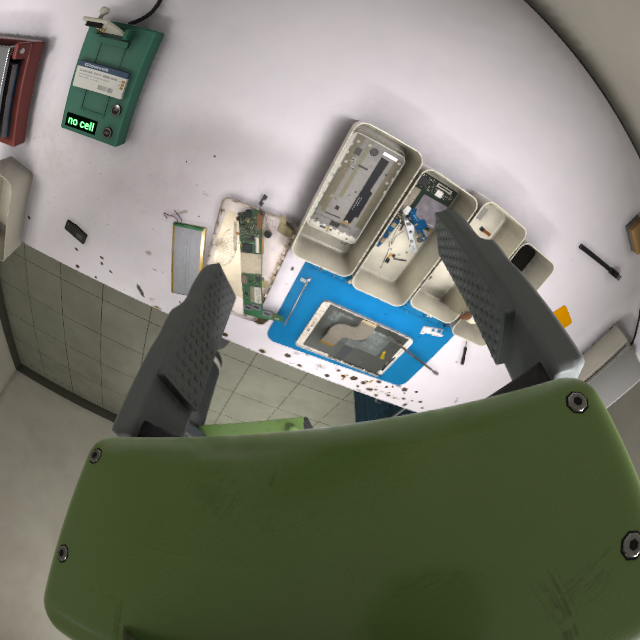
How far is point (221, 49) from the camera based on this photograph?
266 mm

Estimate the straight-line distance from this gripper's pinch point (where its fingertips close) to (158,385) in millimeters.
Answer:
91

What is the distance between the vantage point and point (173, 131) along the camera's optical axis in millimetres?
330

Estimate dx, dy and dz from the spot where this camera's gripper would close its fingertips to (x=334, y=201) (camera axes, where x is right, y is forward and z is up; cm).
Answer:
(1.5, 23.6, 11.9)

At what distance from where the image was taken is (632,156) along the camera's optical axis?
0.288 metres

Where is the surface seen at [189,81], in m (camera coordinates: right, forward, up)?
(-0.159, 0.289, 0.290)

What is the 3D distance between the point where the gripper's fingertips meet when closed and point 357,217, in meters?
0.273

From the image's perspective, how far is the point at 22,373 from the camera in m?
1.862

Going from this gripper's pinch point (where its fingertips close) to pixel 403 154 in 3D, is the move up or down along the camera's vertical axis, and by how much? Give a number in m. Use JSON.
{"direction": "up", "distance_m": 0.171}

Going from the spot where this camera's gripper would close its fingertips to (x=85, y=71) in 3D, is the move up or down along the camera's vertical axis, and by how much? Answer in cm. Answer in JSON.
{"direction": "up", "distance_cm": 27.8}

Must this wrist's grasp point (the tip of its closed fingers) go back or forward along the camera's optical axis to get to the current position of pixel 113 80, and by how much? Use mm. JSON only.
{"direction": "forward", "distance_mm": 104}

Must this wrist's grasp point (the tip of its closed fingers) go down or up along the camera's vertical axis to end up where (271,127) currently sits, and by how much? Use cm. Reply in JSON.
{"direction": "up", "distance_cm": 20.3}

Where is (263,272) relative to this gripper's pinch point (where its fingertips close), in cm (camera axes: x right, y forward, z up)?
(-8.8, 32.5, 4.2)

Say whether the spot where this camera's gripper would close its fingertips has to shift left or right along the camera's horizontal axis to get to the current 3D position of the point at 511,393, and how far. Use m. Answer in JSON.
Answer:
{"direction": "right", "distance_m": 0.028}

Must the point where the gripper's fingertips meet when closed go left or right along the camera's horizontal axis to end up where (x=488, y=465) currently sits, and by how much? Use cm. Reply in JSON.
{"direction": "right", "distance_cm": 1.9}

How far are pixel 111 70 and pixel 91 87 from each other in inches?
1.45

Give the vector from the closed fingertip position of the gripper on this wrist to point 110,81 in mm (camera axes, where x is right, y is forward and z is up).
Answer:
(-255, 104, 257)

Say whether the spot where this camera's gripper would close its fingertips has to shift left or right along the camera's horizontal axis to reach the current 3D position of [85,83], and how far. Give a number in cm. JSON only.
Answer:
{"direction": "left", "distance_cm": 29.6}

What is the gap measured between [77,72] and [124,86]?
84mm

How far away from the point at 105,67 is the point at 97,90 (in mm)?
32
